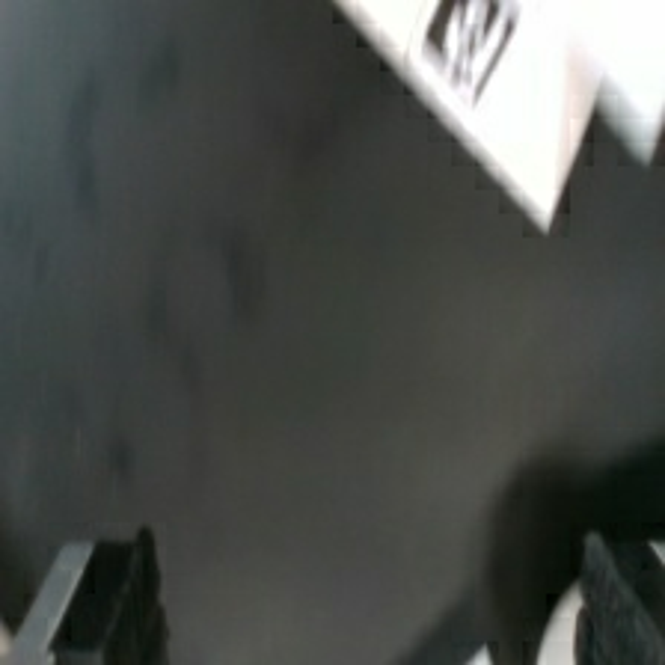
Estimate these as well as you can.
Prompt: For this image, determine the depth of point [375, 470].
Response: About 0.178 metres

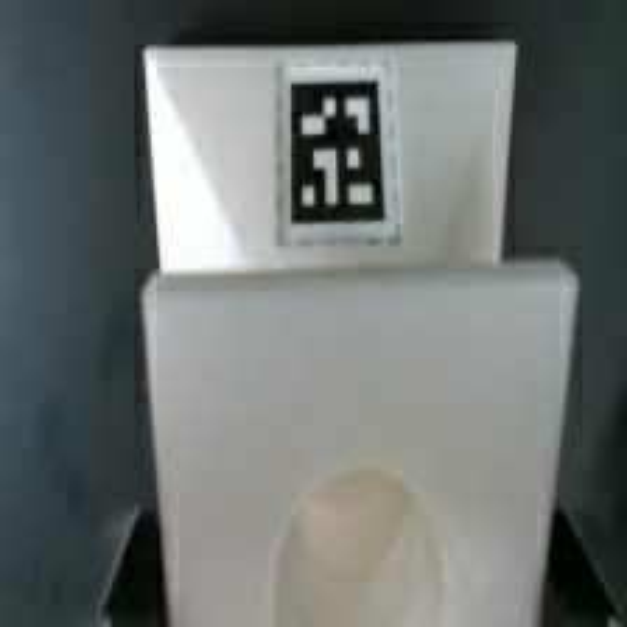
Prompt: For this image, determine the depth of point [135, 446].
Response: About 0.131 metres

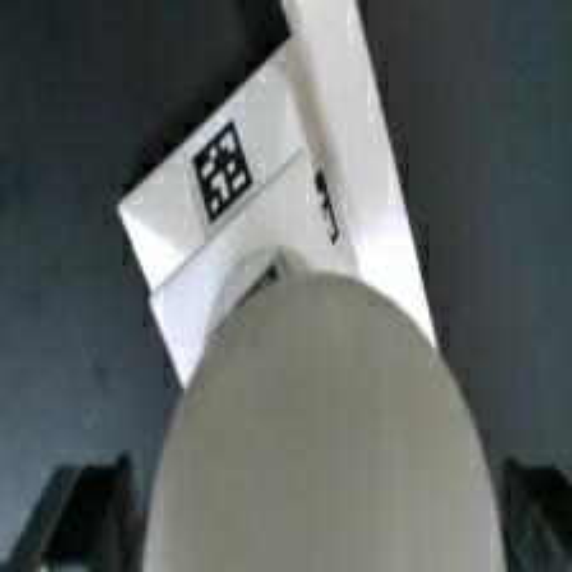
Prompt: For this image, determine the depth of point [185, 190].
Response: About 0.174 metres

